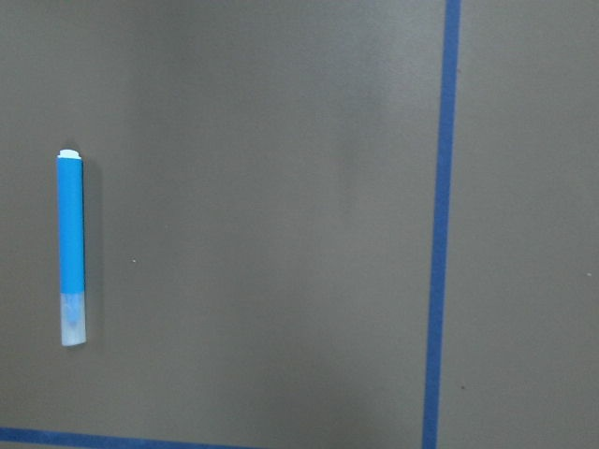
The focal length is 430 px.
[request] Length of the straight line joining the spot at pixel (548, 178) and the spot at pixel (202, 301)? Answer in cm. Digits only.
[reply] 25.2
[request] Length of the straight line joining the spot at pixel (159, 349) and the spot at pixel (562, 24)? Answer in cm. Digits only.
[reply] 35.6
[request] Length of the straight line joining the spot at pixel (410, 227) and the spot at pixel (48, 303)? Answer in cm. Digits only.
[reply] 26.2
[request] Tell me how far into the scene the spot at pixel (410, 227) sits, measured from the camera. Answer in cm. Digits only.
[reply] 29.6
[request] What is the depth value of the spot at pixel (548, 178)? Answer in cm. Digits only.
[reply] 29.2
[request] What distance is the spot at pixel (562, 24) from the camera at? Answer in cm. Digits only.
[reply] 28.9
